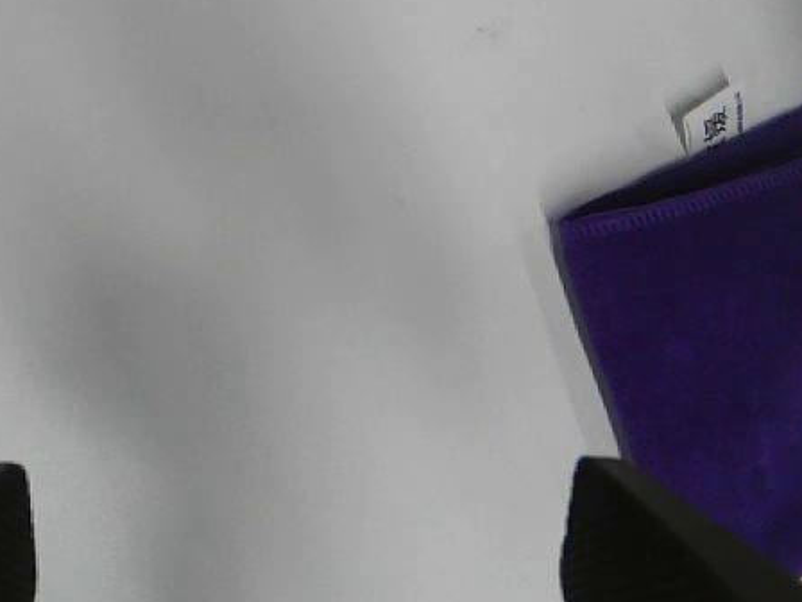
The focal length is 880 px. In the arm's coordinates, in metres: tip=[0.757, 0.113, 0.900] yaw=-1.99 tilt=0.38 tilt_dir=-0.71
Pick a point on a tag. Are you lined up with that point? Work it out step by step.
Tag: at (706, 117)
Spot straight below the gripper: (231, 387)
Offset right in the image ≈ 0.162 m
Offset up in the image ≈ 0.093 m
Image right, in the arm's axes = (cos(yaw), sin(yaw)) = (cos(-1.99), sin(-1.99)) = (-0.407, -0.913)
Image up, in the arm's axes = (-sin(yaw), cos(yaw)) = (0.913, -0.407)
Move = offset right * image right + offset up * image up = 0.162 * (-0.407, -0.913) + 0.093 * (0.913, -0.407) = (0.019, -0.186) m
Target = tip + move = (0.757, 0.113) + (0.019, -0.186) = (0.776, -0.073) m
Distance to move = sqrt(0.019^2 + (-0.186)^2) = 0.187 m
Lined up (within 0.02 m)? 0.187 >= 0.02, so no
